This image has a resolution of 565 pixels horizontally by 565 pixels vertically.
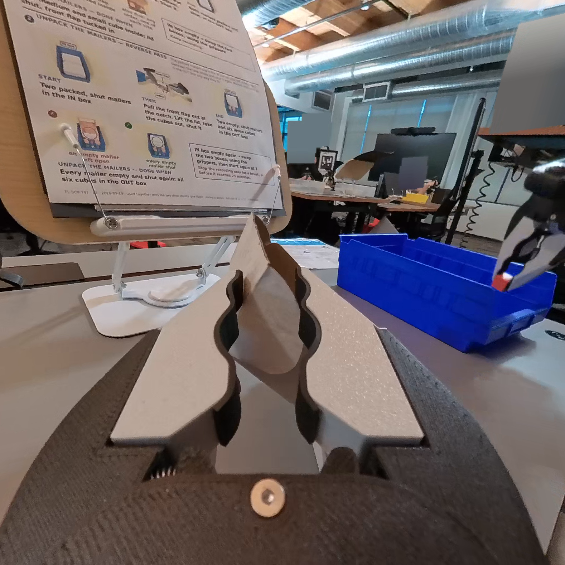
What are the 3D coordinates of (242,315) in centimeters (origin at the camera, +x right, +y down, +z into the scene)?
(-2.0, 1.8, 14.1)

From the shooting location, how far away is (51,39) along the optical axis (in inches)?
10.81

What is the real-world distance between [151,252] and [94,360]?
0.409 m

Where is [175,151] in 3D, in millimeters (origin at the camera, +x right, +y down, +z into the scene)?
(-123, -146, 335)

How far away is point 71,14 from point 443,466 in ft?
1.454

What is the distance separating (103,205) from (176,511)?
30.5cm

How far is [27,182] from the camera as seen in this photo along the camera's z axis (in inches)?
9.91

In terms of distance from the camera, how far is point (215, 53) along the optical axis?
39.3 cm

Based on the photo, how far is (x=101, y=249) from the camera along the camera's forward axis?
9.667 ft

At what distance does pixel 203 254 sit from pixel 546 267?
2.063ft

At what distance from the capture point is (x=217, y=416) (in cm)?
6.6

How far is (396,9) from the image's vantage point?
16.484 ft

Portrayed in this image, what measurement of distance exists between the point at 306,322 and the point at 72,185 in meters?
0.279

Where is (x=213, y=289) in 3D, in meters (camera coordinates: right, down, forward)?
(-0.028, 0.004, 0.116)

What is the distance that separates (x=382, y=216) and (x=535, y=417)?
11.317 feet

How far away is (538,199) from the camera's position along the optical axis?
1.398 feet

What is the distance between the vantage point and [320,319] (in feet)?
0.329

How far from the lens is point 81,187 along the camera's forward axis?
0.271 meters
